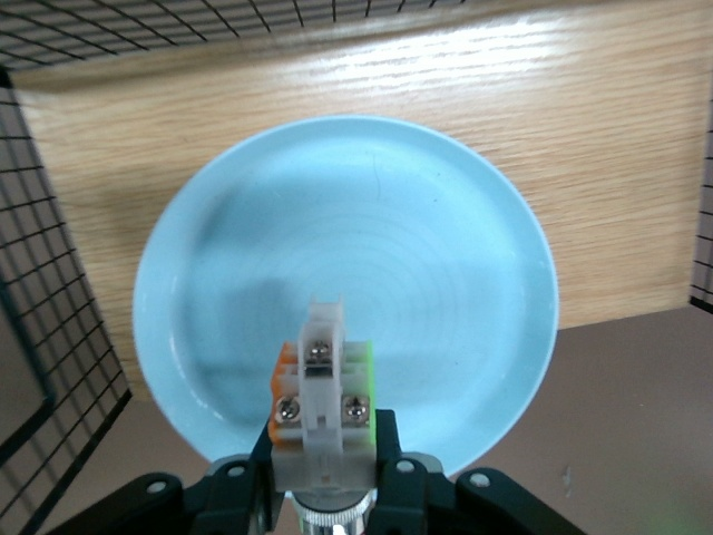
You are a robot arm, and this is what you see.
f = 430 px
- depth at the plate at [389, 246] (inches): 7.9
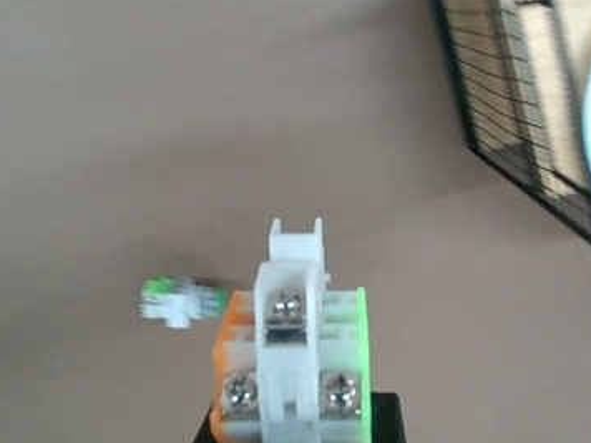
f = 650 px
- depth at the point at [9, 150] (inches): 21.3
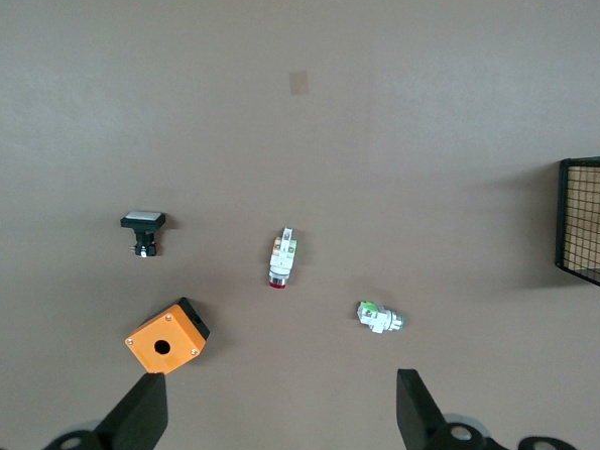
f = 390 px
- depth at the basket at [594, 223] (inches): 20.6
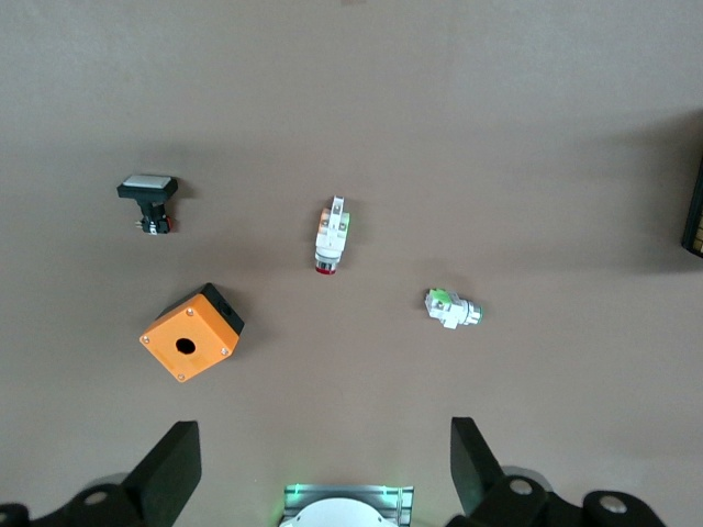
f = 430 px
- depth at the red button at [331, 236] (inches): 17.6
